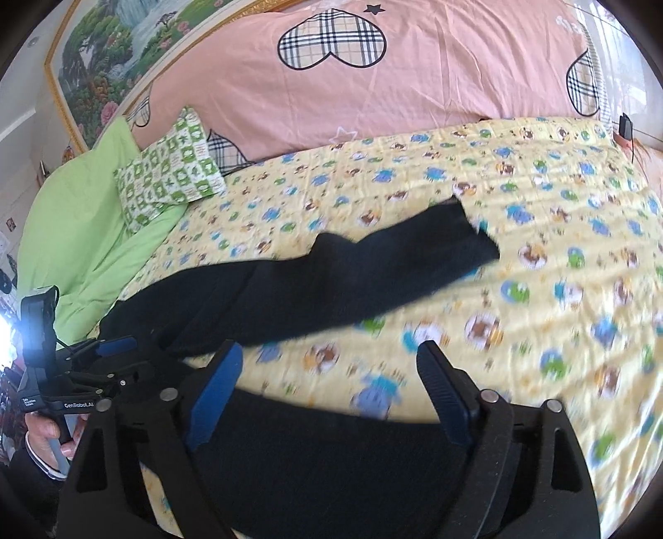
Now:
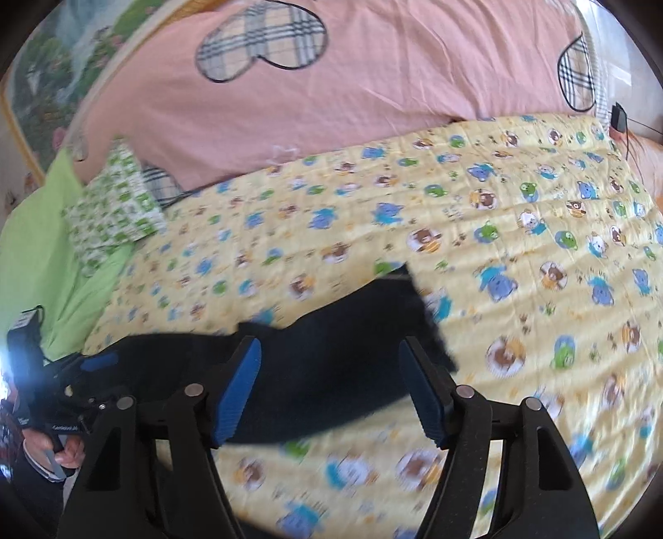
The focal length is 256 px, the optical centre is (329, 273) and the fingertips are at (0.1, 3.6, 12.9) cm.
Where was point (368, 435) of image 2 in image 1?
[436, 307]
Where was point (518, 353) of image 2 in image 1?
[541, 254]
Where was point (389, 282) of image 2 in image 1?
[443, 206]
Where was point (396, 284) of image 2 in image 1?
[448, 208]
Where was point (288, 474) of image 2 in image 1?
[364, 348]
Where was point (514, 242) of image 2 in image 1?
[529, 193]
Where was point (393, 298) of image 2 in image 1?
[446, 218]
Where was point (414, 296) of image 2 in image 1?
[461, 216]
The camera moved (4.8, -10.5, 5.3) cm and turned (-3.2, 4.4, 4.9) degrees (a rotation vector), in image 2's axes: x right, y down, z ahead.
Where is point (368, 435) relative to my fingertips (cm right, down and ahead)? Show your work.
In image 1: (436, 307)
Lens distortion: too large to triangulate
Depth ≈ 15.3 cm
Right of the camera ≈ 2.8 cm
Down from the camera ≈ 11.5 cm
Offset = (right, down, depth) - fingertips = (2.8, 11.5, 15.3) - (0.1, 3.6, 12.9) = (2.7, 7.9, 2.4) cm
Between the fingers? no
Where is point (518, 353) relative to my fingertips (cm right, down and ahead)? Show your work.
In image 1: (541, 254)
Lens distortion: too large to triangulate
Depth ≈ 14.4 cm
Right of the camera ≈ 14.1 cm
Down from the camera ≈ 5.9 cm
Offset = (right, down, depth) - fingertips = (14.1, 5.9, 14.4) - (0.1, 3.6, 12.9) = (14.0, 2.3, 1.5) cm
Between the fingers? no
